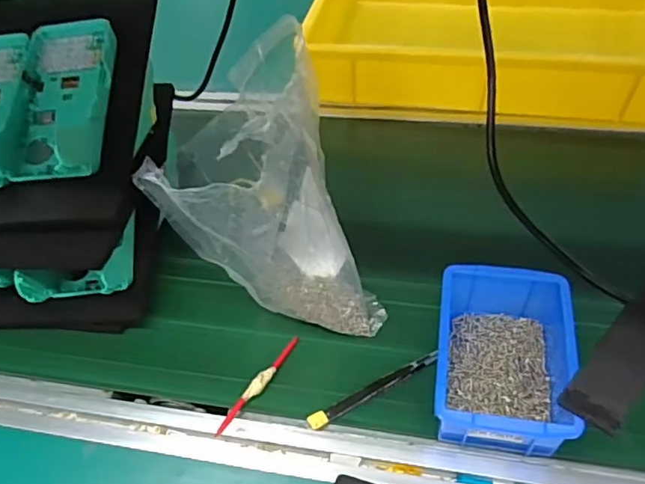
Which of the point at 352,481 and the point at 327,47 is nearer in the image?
the point at 352,481

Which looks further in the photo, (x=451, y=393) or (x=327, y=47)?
(x=327, y=47)

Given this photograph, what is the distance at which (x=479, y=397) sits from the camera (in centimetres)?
42.4

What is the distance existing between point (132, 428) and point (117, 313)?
0.109m

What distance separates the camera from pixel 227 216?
40.2cm

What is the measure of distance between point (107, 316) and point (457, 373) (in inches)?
12.34

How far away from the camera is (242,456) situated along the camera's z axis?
410 mm

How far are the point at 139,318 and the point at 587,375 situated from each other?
385mm

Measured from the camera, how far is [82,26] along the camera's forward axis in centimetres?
51.4

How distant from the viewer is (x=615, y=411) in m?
0.231

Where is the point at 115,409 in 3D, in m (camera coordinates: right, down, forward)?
(-0.179, 0.145, 0.454)

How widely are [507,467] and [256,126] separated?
0.305 meters

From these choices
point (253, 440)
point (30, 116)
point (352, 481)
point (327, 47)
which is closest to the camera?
point (352, 481)

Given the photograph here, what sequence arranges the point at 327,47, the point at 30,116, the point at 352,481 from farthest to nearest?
the point at 327,47, the point at 30,116, the point at 352,481

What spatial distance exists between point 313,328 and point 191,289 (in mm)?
126

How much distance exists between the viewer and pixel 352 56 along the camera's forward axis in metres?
0.666

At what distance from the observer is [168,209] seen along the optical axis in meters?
0.404

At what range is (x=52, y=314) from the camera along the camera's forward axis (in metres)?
0.509

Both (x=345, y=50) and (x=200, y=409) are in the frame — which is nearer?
(x=200, y=409)

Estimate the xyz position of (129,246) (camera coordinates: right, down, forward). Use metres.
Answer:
(-0.177, 0.006, 0.503)

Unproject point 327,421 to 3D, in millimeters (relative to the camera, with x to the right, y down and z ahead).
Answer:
(3, 145, 428)

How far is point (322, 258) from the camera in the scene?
0.524 m

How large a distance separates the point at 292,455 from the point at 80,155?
288 mm
